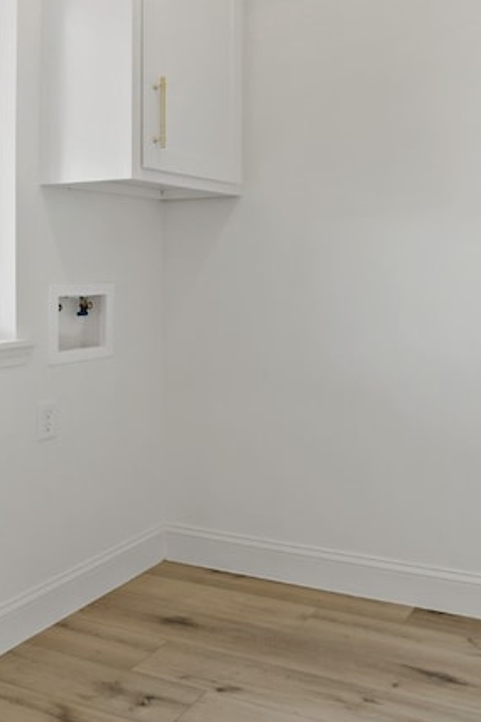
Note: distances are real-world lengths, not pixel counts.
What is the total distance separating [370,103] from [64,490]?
1.62m

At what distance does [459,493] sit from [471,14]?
5.04 feet

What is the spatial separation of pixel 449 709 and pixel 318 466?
950 millimetres

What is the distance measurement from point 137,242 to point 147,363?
0.45 meters

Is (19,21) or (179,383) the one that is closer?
(19,21)

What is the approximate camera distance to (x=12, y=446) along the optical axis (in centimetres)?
262

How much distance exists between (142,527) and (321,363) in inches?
35.4

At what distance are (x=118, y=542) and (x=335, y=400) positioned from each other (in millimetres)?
900

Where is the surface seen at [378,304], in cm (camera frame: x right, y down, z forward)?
(47, -20, 287)

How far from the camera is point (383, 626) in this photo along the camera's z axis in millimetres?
2765

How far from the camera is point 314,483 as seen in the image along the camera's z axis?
3.05 m

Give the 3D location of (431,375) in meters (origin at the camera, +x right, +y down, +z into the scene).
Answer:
(0.62, 0.04, 2.81)

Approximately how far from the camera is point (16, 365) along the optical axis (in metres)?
2.60

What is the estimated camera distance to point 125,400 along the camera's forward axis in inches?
122

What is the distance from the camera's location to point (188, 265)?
3.20m

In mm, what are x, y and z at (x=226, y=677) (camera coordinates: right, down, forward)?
(-33, 831, 2459)

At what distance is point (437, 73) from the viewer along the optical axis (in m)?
2.67

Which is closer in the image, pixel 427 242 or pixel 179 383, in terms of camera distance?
pixel 427 242

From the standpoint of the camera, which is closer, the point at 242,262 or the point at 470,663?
the point at 470,663

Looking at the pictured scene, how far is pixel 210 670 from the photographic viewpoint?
98.2 inches

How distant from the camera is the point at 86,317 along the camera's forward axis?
9.66 ft
